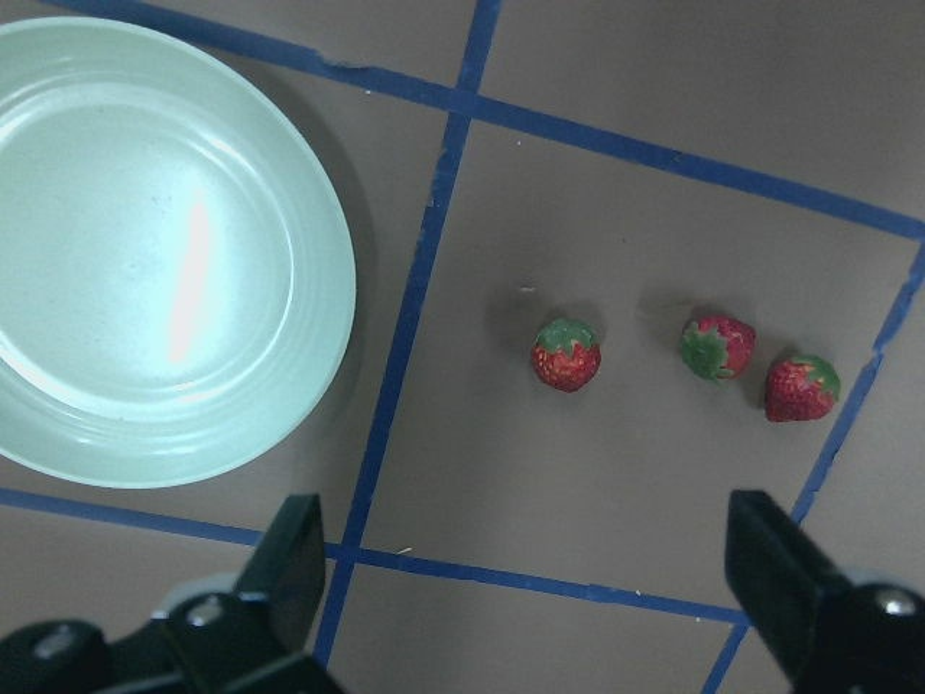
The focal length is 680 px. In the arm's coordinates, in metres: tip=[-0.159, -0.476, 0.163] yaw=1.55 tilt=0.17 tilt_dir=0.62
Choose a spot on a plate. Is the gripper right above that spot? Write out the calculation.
Plate: at (178, 278)
Spot straight below the gripper: (468, 307)
Error right in the image ~ -0.127 m
Error up in the image ~ 0.021 m
Image right, in the arm's axes = (cos(yaw), sin(yaw)) = (cos(1.55), sin(1.55)) = (0.021, 1.000)
Image up, in the arm's axes = (-sin(yaw), cos(yaw)) = (-1.000, 0.021)
Move = error right * image right + error up * image up = -0.127 * (0.021, 1.000) + 0.021 * (-1.000, 0.021) = (-0.024, -0.127) m
New position = tip + move = (-0.159, -0.476) + (-0.024, -0.127) = (-0.183, -0.603) m
Length of the move = sqrt((-0.024)**2 + (-0.127)**2) = 0.129 m
Lined up (within 0.02 m)? 0.129 >= 0.02, so no
